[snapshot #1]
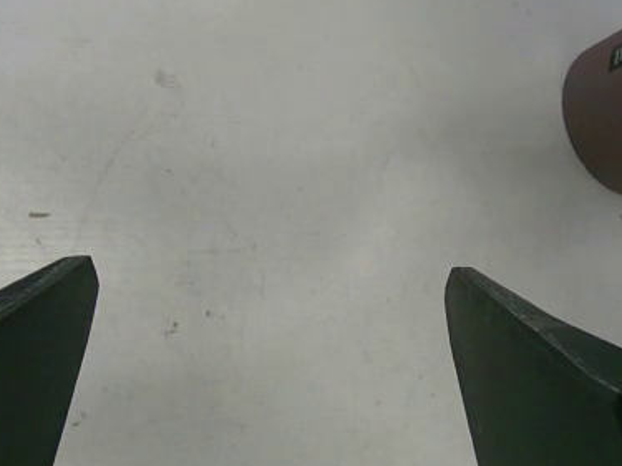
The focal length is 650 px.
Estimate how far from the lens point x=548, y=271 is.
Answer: The estimated depth of point x=548, y=271 from the camera is 58.3 centimetres.
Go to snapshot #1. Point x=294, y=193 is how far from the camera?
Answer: Measured from the camera, point x=294, y=193 is 48.8 centimetres away.
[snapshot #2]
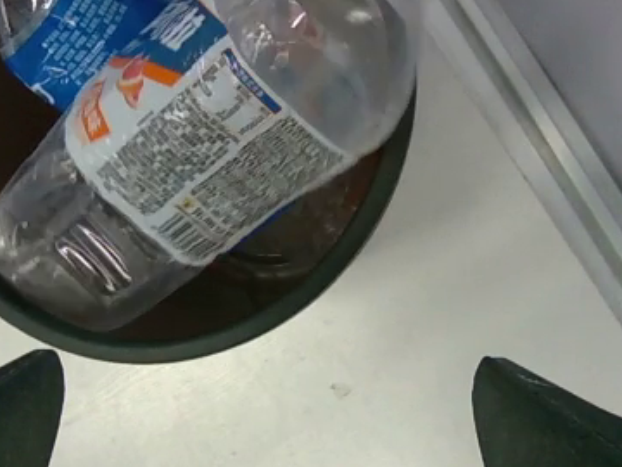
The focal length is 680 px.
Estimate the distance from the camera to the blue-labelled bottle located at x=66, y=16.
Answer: In camera coordinates, the blue-labelled bottle located at x=66, y=16 has a depth of 23.4 centimetres.
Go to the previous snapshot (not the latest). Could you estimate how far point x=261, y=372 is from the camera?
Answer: The scene depth at point x=261, y=372 is 45.8 centimetres.
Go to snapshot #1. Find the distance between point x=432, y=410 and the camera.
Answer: From the lens, point x=432, y=410 is about 51.2 centimetres away.
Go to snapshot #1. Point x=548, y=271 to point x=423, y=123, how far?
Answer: The Euclidean distance from point x=548, y=271 to point x=423, y=123 measures 17.3 centimetres.
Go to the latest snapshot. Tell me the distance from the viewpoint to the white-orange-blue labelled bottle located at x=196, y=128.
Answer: Looking through the camera, the white-orange-blue labelled bottle located at x=196, y=128 is about 19.4 centimetres away.
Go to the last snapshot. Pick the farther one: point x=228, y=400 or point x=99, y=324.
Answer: Seen from the camera, of point x=228, y=400 and point x=99, y=324 the further one is point x=228, y=400.
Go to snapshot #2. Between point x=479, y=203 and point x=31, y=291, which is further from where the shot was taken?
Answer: In terms of distance to the camera, between point x=31, y=291 and point x=479, y=203 the larger belongs to point x=479, y=203.
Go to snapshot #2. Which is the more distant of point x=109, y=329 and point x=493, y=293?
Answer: Measured from the camera, the farther of point x=109, y=329 and point x=493, y=293 is point x=493, y=293.
